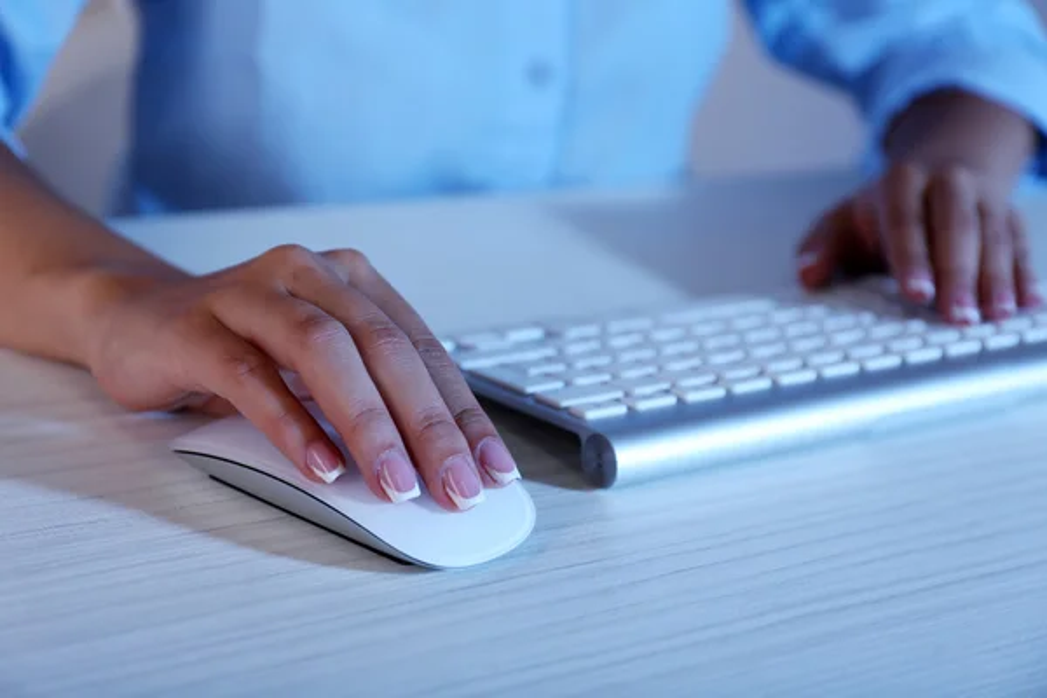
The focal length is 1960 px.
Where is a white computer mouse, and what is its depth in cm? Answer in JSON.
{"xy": [360, 503], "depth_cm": 53.1}
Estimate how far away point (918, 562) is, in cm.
53.7
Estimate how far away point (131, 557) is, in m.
0.528
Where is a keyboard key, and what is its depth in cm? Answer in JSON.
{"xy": [503, 356], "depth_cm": 63.6}
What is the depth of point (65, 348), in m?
0.654
